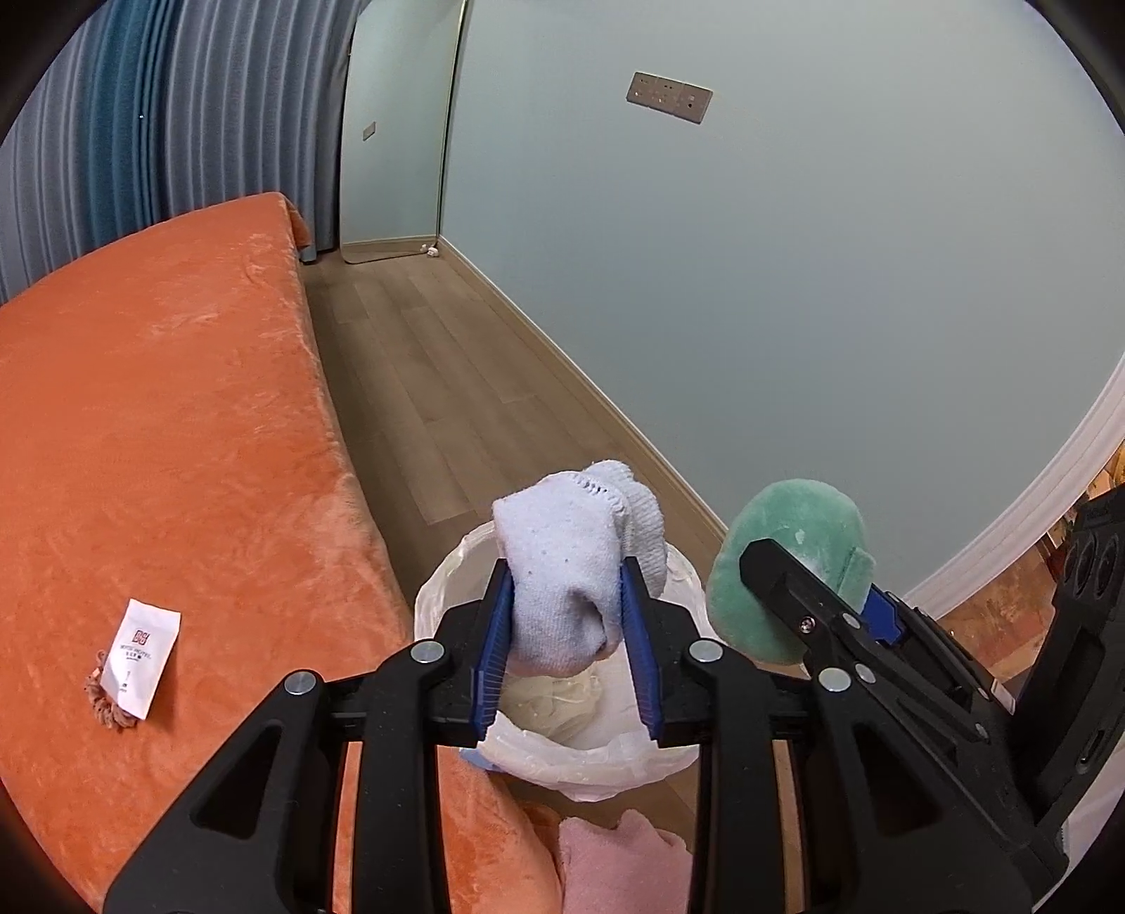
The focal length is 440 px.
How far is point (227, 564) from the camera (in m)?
0.289
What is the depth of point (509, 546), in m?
0.109
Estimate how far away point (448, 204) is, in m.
1.669
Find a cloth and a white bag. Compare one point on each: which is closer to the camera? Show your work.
Cloth: at (568, 531), depth ~ 10.8 cm
White bag: at (611, 756), depth ~ 25.5 cm
Compare the depths: 10.8 < 25.5
Closer: cloth
